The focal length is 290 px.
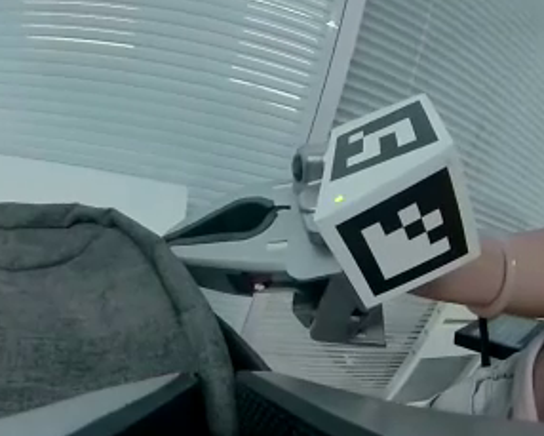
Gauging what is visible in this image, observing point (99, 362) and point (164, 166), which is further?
point (164, 166)

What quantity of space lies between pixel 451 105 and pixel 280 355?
0.704 m

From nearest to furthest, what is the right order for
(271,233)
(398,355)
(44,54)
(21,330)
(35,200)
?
1. (21,330)
2. (271,233)
3. (35,200)
4. (44,54)
5. (398,355)

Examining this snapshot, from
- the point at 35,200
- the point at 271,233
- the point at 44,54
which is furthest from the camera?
the point at 44,54

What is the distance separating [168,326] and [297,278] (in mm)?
65

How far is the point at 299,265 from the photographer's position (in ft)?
0.473

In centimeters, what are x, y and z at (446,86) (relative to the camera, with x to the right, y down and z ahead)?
(37.1, -27.4, 55.3)

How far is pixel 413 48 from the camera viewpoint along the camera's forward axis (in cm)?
50.7

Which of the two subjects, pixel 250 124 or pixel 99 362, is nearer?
pixel 99 362

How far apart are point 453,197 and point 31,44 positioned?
616mm

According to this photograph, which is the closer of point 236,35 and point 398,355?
point 236,35

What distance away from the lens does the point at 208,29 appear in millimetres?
427

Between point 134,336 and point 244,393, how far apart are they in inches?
2.16

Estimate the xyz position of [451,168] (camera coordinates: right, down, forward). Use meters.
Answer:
(0.070, -0.019, 0.106)

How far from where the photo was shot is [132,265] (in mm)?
137

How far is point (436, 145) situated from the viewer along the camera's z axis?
0.108 metres

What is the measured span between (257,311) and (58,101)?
1.941ft

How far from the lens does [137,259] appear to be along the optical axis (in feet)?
0.460

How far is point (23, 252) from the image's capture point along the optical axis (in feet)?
0.454

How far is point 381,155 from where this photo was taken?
126mm

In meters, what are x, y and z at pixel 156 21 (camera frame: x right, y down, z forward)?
(-0.177, -0.331, 0.401)

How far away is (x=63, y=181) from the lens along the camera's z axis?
35.9 centimetres

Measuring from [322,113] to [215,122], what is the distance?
7.45 inches
